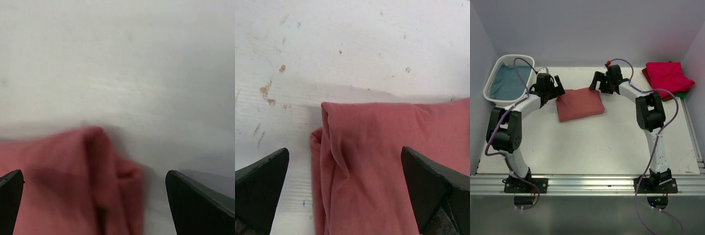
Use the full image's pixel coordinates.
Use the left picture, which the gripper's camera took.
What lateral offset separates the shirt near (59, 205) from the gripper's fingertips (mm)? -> left by 21
